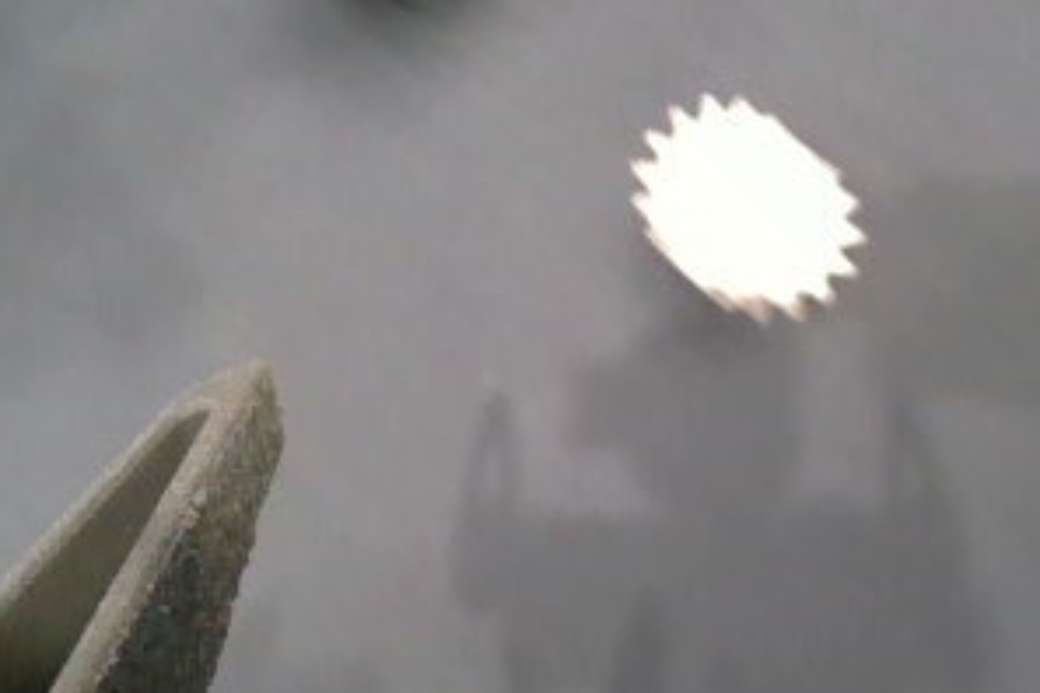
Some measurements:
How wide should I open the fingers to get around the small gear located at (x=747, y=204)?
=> I'd estimate 5.8 cm.
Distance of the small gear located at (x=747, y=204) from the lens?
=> It's 27.2 cm away.
